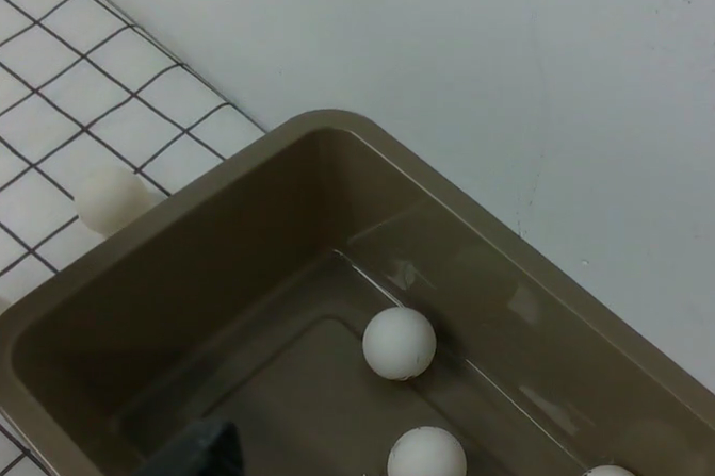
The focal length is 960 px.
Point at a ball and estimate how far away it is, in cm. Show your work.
Position in the image: (399, 333)
Edges: (362, 343), (435, 343)
Size in pixels = 435 − 362 = 73 px
Actual size ≈ 4.0 cm
Depth = focal length × actual size / size in pixels = 960 × 4.0 / 73 = 52.6 cm
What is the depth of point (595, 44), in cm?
37.9
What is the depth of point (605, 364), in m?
0.48
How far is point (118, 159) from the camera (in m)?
0.62
